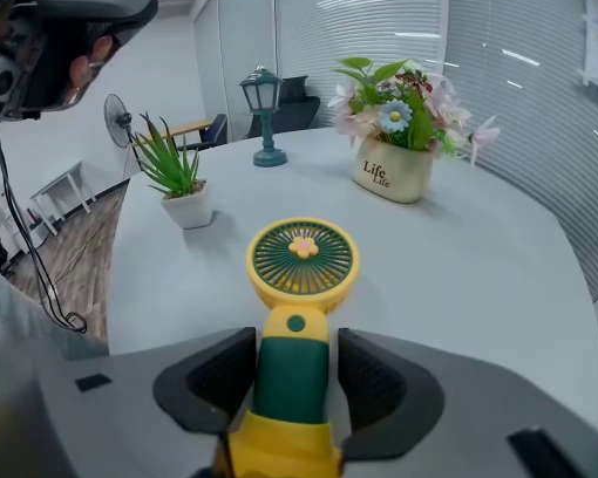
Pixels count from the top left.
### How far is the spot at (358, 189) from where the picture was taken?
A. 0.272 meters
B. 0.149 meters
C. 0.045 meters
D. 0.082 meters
A.

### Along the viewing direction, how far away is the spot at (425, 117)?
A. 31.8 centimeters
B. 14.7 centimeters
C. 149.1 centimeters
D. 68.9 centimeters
B.

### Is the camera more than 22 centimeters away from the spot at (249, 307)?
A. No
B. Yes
A.

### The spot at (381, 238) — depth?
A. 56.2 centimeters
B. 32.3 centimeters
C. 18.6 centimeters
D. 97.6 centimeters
C.

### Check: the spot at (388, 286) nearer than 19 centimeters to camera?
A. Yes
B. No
A.

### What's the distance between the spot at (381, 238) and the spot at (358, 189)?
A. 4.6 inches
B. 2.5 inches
A.

